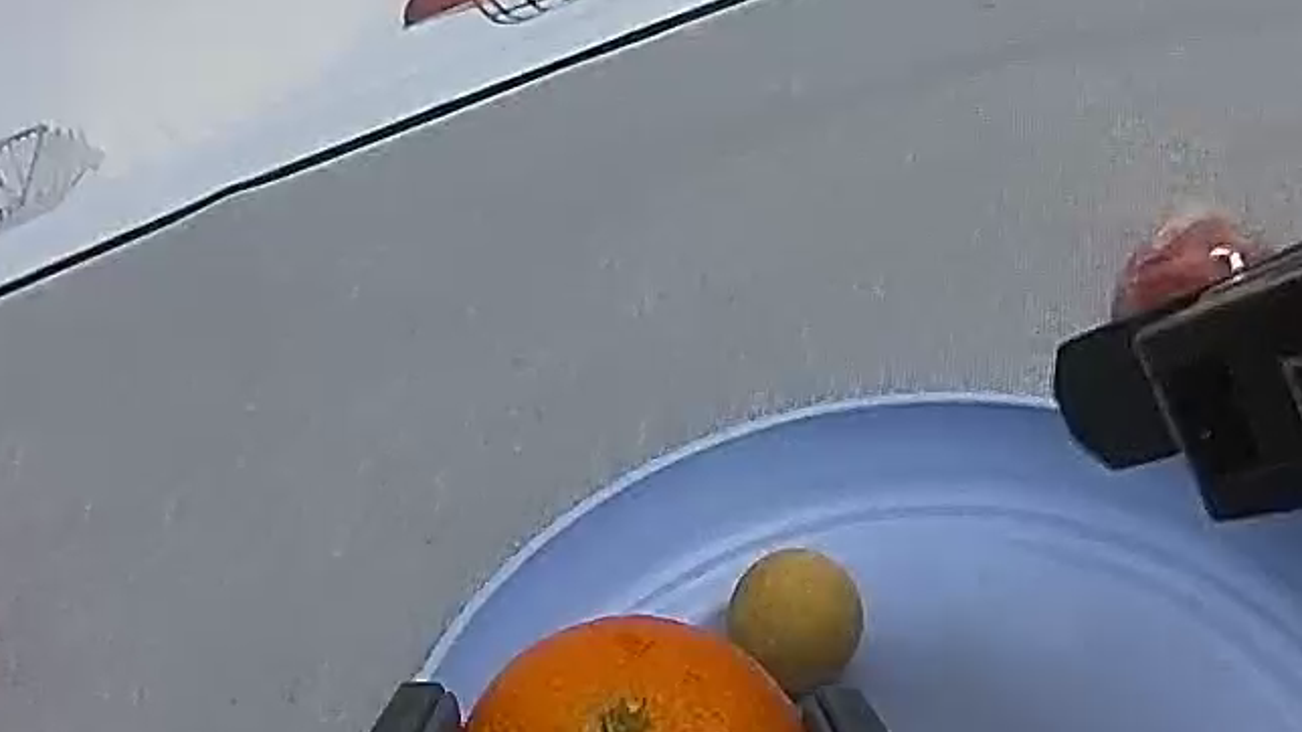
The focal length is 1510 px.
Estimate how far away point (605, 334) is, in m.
0.37
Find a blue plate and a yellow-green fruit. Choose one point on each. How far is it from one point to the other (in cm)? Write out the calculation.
Blue plate: at (1290, 625), depth ≈ 27.0 cm
Yellow-green fruit: at (797, 619), depth ≈ 27.3 cm
Offset in the image plane ≈ 9.7 cm
Depth offset = 27.3 − 27.0 = 0.3 cm
Straight-line distance = √(offset in the image plane² + depth offset²) = √(9.7² + 0.3²) = 9.7 cm
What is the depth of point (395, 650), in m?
0.30
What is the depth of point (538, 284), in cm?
38.6
